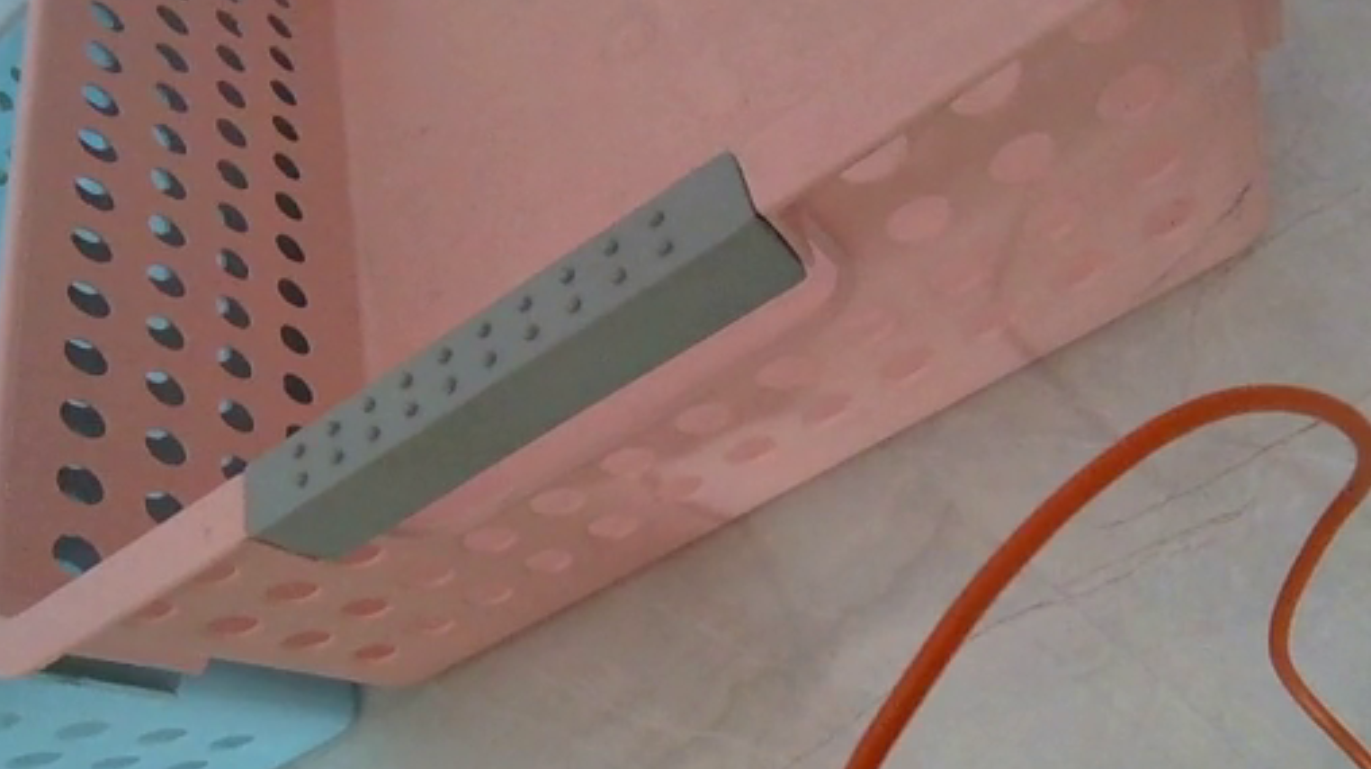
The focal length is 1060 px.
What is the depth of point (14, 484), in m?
0.177
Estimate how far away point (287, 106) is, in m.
0.292
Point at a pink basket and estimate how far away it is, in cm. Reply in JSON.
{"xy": [1010, 214], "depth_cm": 13.8}
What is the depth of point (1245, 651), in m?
0.153
